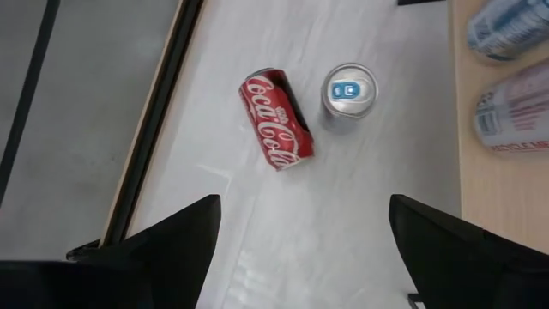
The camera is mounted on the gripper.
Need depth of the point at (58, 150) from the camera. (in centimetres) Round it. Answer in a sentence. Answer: Seen from the camera, the point at (58, 150) lies at a depth of 142 cm.
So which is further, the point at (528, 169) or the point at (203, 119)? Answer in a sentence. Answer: Ranking the point at (528, 169) and the point at (203, 119) by depth, the farther comes out as the point at (203, 119).
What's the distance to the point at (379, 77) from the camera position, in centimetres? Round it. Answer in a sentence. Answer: Looking through the camera, the point at (379, 77) is about 38 cm away.
